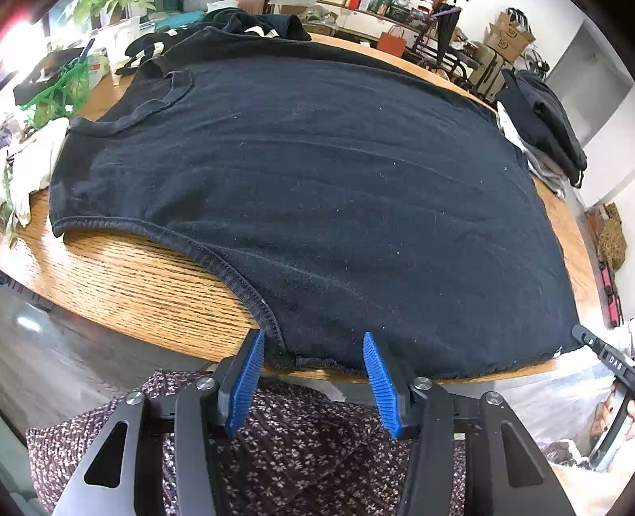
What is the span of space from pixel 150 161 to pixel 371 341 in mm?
201

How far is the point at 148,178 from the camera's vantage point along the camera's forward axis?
14.8 centimetres

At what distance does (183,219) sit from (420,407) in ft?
0.509

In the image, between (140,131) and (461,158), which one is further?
(461,158)

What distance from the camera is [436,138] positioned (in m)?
0.253

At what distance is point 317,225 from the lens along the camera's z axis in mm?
157

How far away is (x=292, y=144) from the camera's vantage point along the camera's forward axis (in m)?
0.189

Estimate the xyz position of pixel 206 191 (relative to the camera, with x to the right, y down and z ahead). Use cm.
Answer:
(-7.4, -4.5, 15.1)

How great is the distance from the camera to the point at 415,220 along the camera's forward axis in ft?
0.587

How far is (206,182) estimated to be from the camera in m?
0.155

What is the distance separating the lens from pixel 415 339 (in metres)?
0.135

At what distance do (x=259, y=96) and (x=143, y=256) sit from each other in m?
0.198

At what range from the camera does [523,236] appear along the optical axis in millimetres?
219

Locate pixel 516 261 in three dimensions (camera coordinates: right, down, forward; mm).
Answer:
(203, 0, 196)

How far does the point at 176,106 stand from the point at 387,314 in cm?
27.2

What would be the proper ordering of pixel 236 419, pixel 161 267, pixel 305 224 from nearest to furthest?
pixel 236 419
pixel 161 267
pixel 305 224

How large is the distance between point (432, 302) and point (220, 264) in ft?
0.440

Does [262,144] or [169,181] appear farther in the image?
[262,144]

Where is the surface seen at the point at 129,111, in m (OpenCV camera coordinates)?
(-0.206, -0.167, 0.180)

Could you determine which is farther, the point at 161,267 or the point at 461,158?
the point at 461,158

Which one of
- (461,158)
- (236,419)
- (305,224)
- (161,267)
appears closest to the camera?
(236,419)

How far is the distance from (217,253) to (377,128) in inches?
7.87

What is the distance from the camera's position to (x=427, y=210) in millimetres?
187
